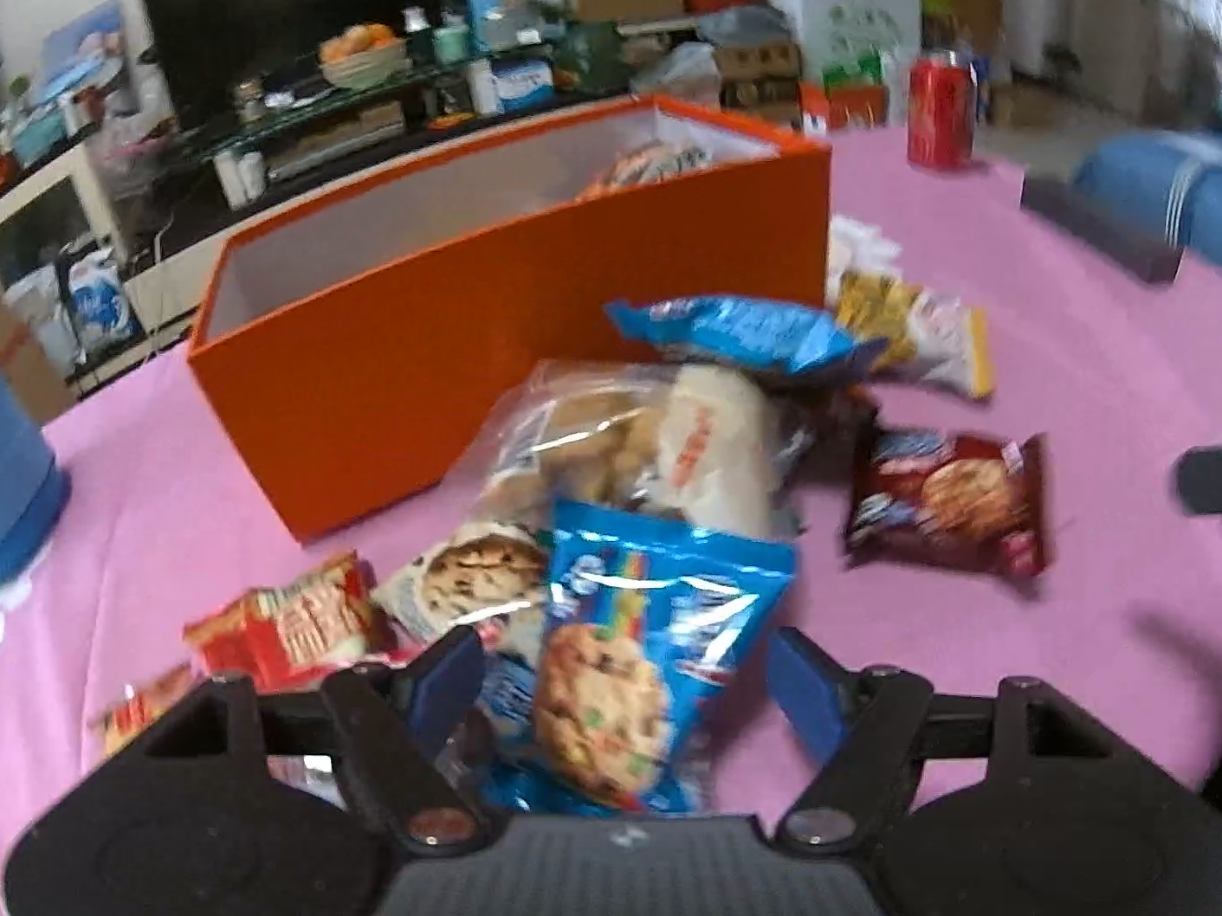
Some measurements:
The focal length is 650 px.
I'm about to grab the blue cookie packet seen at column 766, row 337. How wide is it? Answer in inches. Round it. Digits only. 1
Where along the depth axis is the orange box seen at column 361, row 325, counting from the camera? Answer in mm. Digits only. 217
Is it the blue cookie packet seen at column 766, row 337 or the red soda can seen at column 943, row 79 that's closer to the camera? blue cookie packet
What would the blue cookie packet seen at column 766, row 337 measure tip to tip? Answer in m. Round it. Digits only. 0.09
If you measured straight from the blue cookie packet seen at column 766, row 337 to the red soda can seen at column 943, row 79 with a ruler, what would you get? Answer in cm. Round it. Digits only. 45
